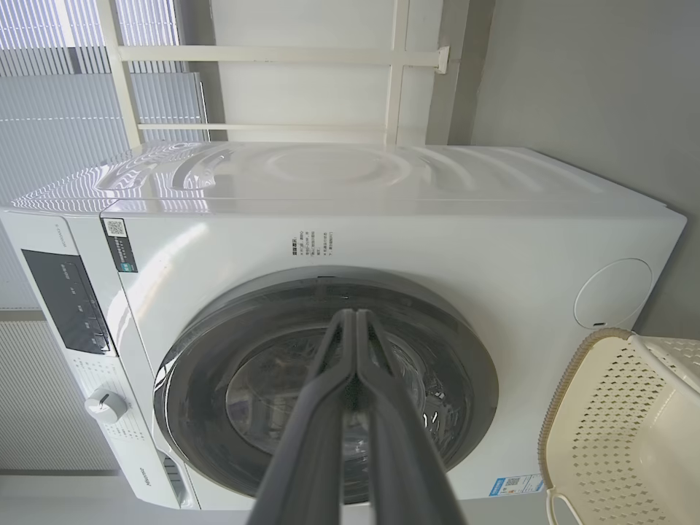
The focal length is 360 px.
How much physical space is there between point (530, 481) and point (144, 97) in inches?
51.12

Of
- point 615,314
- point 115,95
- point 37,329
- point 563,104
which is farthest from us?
point 37,329

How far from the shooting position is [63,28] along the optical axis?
0.894 meters

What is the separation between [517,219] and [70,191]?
0.513 metres

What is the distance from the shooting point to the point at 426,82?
3.350 ft

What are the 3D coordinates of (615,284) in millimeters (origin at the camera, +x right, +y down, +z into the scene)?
(322, 27, 433)

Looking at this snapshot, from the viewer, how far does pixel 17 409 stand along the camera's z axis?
58.02 inches

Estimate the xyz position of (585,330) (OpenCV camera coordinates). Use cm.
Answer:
(30.7, 8.9, 46.7)

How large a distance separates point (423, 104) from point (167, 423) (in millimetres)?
999

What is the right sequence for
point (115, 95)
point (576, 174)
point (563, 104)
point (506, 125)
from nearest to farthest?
point (576, 174) < point (563, 104) < point (506, 125) < point (115, 95)

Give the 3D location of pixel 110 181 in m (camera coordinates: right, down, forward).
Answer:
(-0.305, -0.103, 0.449)

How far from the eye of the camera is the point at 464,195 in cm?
43.2

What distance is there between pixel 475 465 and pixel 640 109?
59.2 cm

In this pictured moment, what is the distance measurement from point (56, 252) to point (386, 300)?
361mm

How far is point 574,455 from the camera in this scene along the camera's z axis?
0.485 meters

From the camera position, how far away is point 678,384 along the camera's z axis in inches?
11.57

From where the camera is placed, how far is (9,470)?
1.671 metres

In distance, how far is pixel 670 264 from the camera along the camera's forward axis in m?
0.444

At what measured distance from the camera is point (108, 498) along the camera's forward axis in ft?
5.493

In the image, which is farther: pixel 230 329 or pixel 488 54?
pixel 488 54

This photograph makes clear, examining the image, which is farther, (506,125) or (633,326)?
(506,125)

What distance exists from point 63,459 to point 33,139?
4.957 feet

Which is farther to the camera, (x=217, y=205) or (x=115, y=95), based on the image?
(x=115, y=95)
